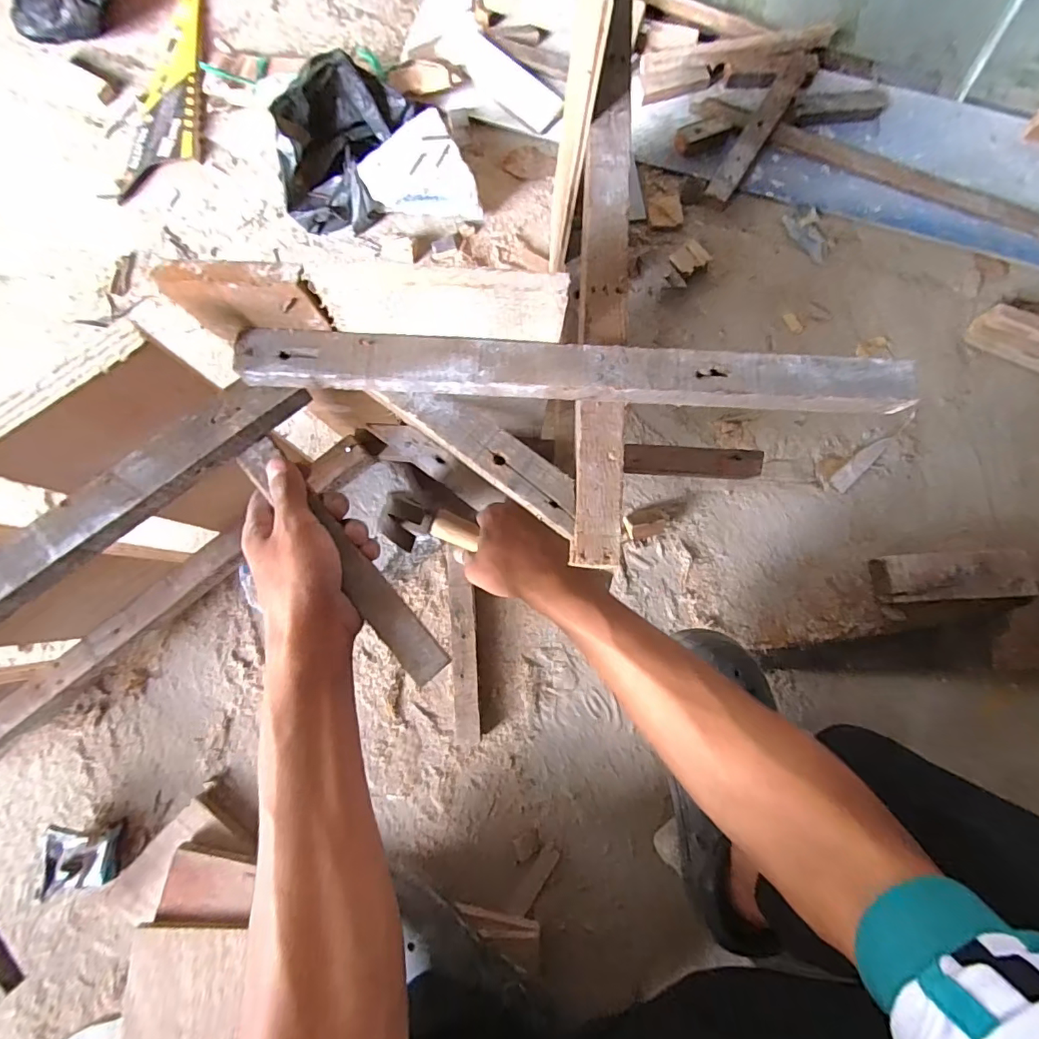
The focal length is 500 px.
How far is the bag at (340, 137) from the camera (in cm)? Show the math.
Endpoints: (337, 49), (337, 232)
True span ≈ 23.5 cm
Span in pixels = 232 − 49 = 183 px
Distance from the camera = focal length × true span / span in pixels = 500 × 23.5 / 183 = 64.2 cm
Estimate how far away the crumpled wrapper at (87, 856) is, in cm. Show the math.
Endpoints: (42, 860), (120, 860)
True span ≈ 8.1 cm
Span in pixels = 120 − 42 = 78 px
Distance from the camera = focal length × true span / span in pixels = 500 × 8.1 / 78 = 51.9 cm
